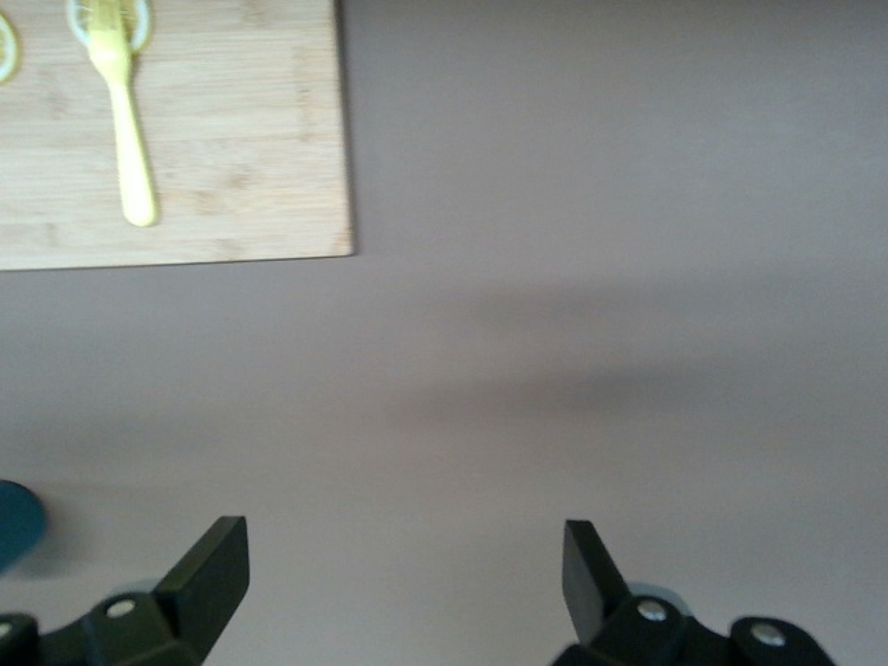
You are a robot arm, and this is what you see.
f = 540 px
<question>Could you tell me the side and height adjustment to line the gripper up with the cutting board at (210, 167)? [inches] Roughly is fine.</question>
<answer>left by 7 / up by 6</answer>
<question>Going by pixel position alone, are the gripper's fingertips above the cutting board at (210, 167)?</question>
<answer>no</answer>
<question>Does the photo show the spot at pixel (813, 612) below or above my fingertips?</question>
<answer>below</answer>
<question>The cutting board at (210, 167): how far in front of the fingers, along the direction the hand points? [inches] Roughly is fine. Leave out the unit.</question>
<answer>11</answer>
